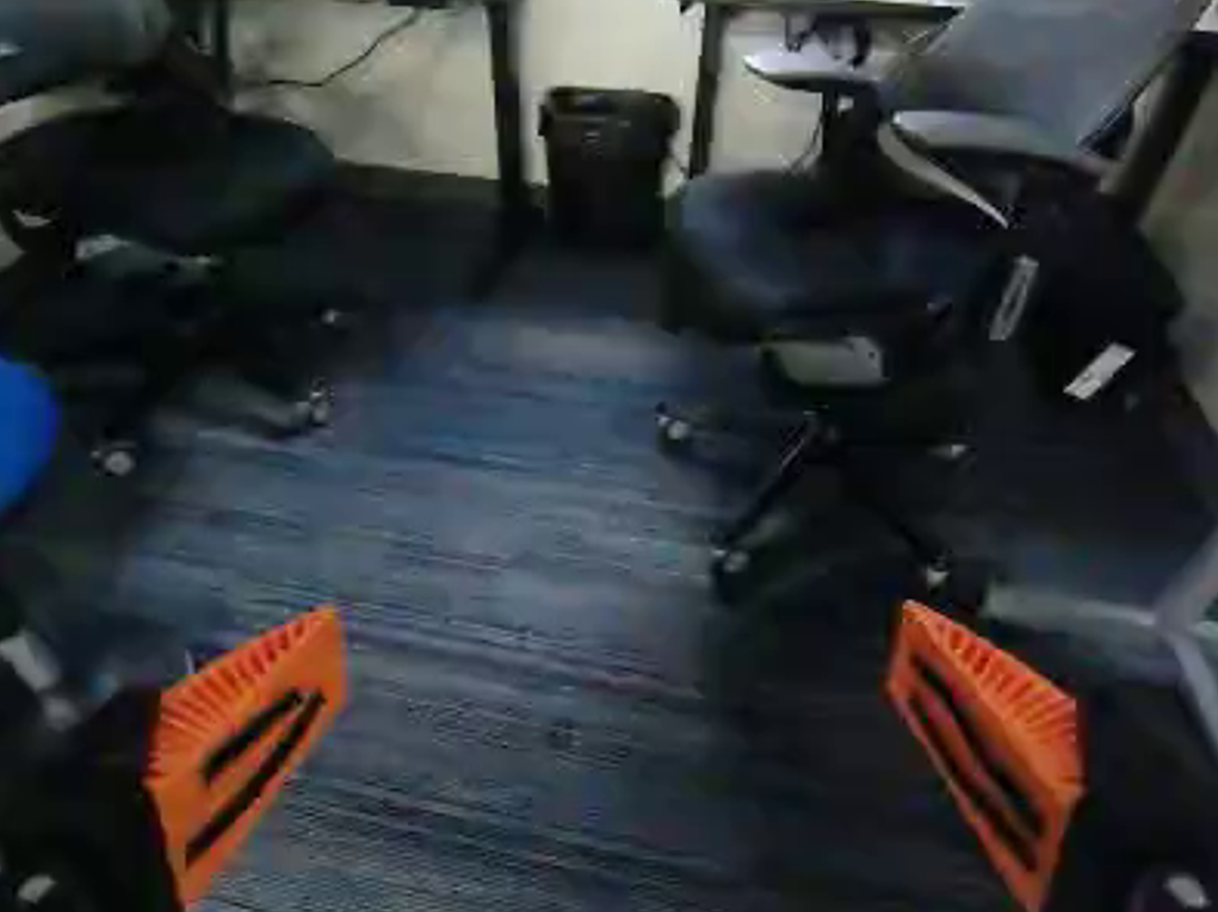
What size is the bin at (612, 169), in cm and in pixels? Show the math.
True size ≈ 33.7 cm
Edges: (544, 165), (662, 173)
Size in pixels = √((662 - 544)² + (173 - 165)²) = 118 px
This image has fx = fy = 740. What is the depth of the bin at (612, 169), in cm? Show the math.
Depth = focal length × true size / size in pixels = 740 × 33.7 / 118 = 211.3 cm
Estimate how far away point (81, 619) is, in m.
1.193
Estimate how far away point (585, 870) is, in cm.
94.2
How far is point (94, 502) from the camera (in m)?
1.384
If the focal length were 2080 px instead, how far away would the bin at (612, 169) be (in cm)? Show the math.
Depth = focal length × true size / size in pixels = 2080 × 33.7 / 118 = 594.0 cm
